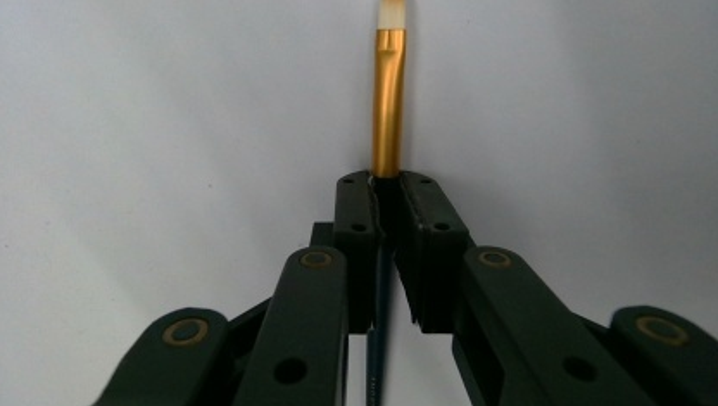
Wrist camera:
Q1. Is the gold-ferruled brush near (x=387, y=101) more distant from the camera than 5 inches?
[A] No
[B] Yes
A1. A

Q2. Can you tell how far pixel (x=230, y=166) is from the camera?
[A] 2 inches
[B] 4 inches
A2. B

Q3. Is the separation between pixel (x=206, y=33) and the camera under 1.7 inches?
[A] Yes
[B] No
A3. B

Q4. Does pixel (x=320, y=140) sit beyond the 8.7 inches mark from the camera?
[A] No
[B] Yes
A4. A

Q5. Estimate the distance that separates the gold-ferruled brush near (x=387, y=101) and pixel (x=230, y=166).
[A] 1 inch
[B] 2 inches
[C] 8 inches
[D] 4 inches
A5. B

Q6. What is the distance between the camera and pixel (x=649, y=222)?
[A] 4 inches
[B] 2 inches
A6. A

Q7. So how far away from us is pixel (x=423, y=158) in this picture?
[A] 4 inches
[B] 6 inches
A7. A

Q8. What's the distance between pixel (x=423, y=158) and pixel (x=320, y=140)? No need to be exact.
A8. 1 inch.

